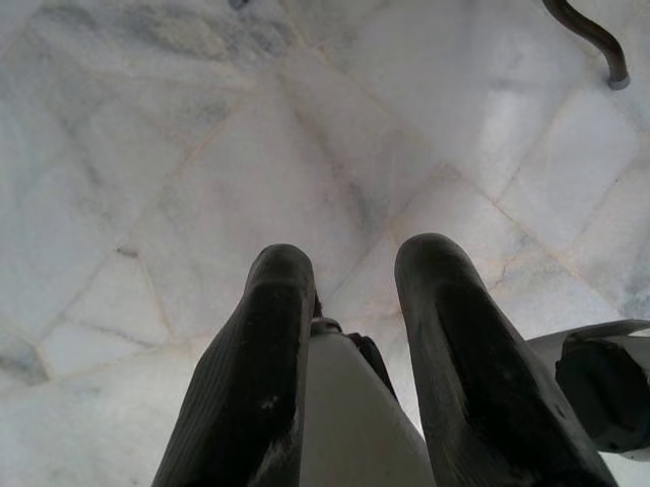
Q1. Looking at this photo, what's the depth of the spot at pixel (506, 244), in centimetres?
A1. 66.7 cm from the camera.

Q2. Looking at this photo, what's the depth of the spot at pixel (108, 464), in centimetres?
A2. 63.9 cm from the camera.

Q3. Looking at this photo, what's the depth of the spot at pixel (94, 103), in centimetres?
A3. 63.2 cm from the camera.

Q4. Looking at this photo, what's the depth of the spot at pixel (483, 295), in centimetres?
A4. 7.5 cm from the camera.

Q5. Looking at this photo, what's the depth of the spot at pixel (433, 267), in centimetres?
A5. 8.7 cm from the camera.

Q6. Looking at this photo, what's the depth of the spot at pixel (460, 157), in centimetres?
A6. 66.3 cm from the camera.

